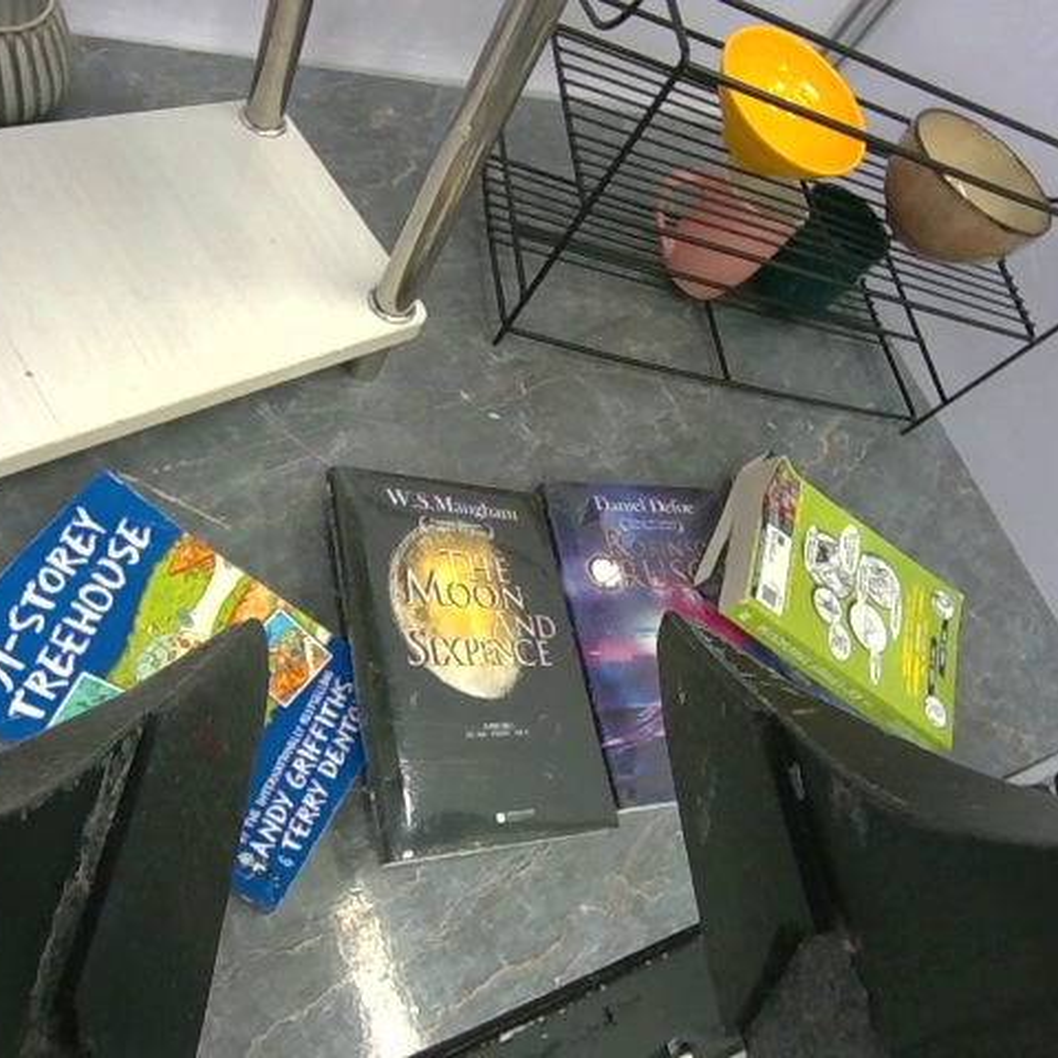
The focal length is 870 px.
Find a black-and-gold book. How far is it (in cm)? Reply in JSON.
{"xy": [483, 750], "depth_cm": 45.9}
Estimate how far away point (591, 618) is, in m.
0.544
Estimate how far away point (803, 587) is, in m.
0.574
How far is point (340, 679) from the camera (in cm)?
45.5
